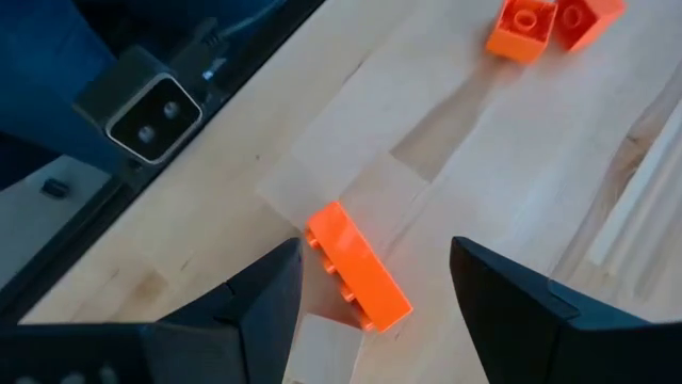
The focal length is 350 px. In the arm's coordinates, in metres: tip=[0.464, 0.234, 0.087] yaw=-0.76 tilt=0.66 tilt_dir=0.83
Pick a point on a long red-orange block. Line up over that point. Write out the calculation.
Long red-orange block: at (370, 289)
Spot straight below the gripper: (370, 267)
Error right in the picture ~ -0.001 m
Error up in the picture ~ -0.011 m
Picture right, in the arm's axes = (cos(yaw), sin(yaw)) = (cos(-0.76), sin(-0.76)) = (0.725, -0.689)
Picture up, in the arm's axes = (-sin(yaw), cos(yaw)) = (0.689, 0.725)
Move = error right * picture right + error up * picture up = -0.001 * (0.725, -0.689) + (-0.011) * (0.689, 0.725) = (-0.008, -0.007) m
Goal = tip + move = (0.464, 0.234) + (-0.008, -0.007) = (0.456, 0.227) m
Length of the move = sqrt((-0.008)**2 + (-0.007)**2) = 0.011 m
Lined up before moving (within 0.02 m)? 0.011 < 0.02, so yes
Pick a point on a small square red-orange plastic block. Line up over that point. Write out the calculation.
Small square red-orange plastic block: at (519, 36)
Spot straight below the gripper: (370, 267)
Error right in the picture ~ 0.091 m
Error up in the picture ~ 0.136 m
Picture right, in the arm's axes = (cos(yaw), sin(yaw)) = (cos(-0.76), sin(-0.76)) = (0.725, -0.689)
Picture up, in the arm's axes = (-sin(yaw), cos(yaw)) = (0.689, 0.725)
Move = error right * picture right + error up * picture up = 0.091 * (0.725, -0.689) + 0.136 * (0.689, 0.725) = (0.160, 0.036) m
Goal = tip + move = (0.464, 0.234) + (0.160, 0.036) = (0.624, 0.270) m
Length of the move = sqrt(0.160**2 + 0.036**2) = 0.164 m
Lined up before moving (within 0.02 m)? 0.164 >= 0.02, so no
